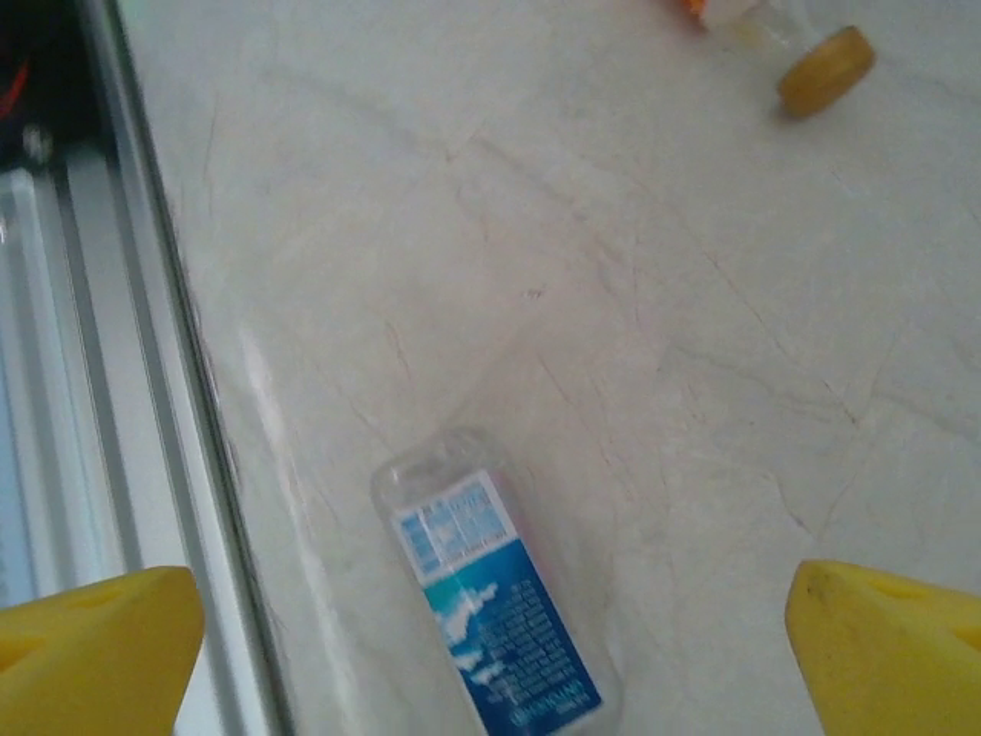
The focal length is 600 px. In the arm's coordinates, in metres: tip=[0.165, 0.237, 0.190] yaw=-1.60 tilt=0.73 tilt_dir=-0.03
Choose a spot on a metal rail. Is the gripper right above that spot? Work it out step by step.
Metal rail: at (154, 307)
Where the gripper would land: (494, 562)
Error right in the image ≈ -0.171 m
Error up in the image ≈ 0.122 m
Image right, in the arm's axes = (cos(yaw), sin(yaw)) = (cos(-1.60), sin(-1.60)) = (-0.029, -1.000)
Image up, in the arm's axes = (-sin(yaw), cos(yaw)) = (1.000, -0.029)
Move = error right · image right + error up · image up = -0.171 · (-0.029, -1.000) + 0.122 · (1.000, -0.029) = (0.127, 0.167) m
New position = tip + move = (0.165, 0.237) + (0.127, 0.167) = (0.292, 0.404) m
Distance to move = √(0.127² + 0.167²) = 0.210 m
Lined up (within 0.02 m)? 0.210 ≥ 0.02, so no
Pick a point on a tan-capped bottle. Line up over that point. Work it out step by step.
Tan-capped bottle: at (828, 69)
Where the gripper would land: (494, 562)
Error right in the image ≈ 0.158 m
Error up in the image ≈ 0.214 m
Image right, in the arm's axes = (cos(yaw), sin(yaw)) = (cos(-1.60), sin(-1.60)) = (-0.029, -1.000)
Image up, in the arm's axes = (-sin(yaw), cos(yaw)) = (1.000, -0.029)
Move = error right · image right + error up · image up = 0.158 · (-0.029, -1.000) + 0.214 · (1.000, -0.029) = (0.209, -0.164) m
New position = tip + move = (0.165, 0.237) + (0.209, -0.164) = (0.374, 0.073) m
Distance to move = √(0.209² + (-0.164)²) = 0.266 m
Lined up before the move (within 0.02 m)? 0.266 ≥ 0.02, so no
